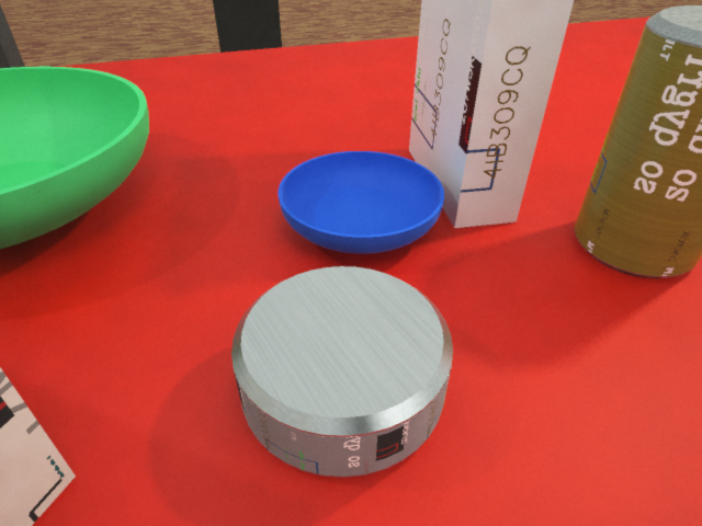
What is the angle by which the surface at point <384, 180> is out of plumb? 49 deg
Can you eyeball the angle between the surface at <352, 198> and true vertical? 90 deg
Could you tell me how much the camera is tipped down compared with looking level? 39 deg
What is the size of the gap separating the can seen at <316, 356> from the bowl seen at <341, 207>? 31 mm
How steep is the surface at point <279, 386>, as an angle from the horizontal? 0 deg
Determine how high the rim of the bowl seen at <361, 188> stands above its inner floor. 19 mm
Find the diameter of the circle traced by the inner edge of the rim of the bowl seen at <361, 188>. 93 mm
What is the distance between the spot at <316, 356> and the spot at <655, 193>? 181 mm
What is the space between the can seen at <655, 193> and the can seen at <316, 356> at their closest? 120 mm
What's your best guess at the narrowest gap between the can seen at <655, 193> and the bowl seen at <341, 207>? 79 mm
